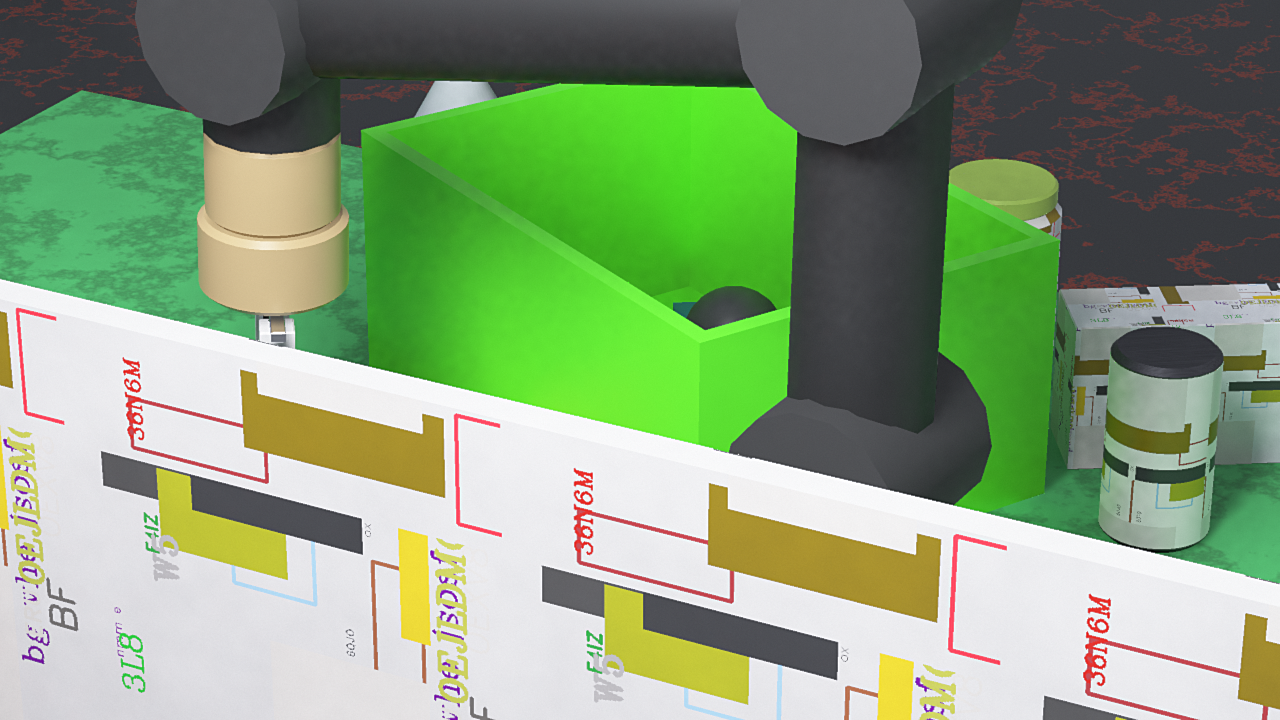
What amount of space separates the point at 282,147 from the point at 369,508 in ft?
0.767

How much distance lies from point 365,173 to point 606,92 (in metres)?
0.181

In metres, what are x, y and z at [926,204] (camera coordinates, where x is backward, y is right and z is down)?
(-1.648, 0.138, -0.075)

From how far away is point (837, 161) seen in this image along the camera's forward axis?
5.363 feet

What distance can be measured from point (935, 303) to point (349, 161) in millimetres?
975

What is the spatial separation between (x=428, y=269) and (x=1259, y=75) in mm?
2553

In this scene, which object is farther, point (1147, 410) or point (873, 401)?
point (1147, 410)

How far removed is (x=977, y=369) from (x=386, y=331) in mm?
413

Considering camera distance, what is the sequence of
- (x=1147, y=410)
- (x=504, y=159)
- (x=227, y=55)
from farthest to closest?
(x=504, y=159) > (x=1147, y=410) > (x=227, y=55)

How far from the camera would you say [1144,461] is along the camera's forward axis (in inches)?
78.91

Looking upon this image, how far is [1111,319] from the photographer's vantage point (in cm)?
209.8

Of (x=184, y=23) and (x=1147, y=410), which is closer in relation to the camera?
(x=184, y=23)

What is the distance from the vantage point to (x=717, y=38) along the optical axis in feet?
5.395

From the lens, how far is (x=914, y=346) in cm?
168.1

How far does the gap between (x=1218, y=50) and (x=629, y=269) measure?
2.407 metres

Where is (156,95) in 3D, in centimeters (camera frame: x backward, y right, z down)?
(-441.8, -62.6, -34.2)

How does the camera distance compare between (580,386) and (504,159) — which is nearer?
(580,386)

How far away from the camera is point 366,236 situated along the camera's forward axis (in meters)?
2.211

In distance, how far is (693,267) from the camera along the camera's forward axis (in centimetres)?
235.9

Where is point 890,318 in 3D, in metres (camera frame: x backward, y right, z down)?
(-1.667, 0.122, -0.020)

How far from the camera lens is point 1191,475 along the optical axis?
200.9 centimetres

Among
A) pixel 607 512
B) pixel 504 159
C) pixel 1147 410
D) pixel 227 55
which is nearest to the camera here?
pixel 607 512

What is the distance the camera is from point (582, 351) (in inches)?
79.11
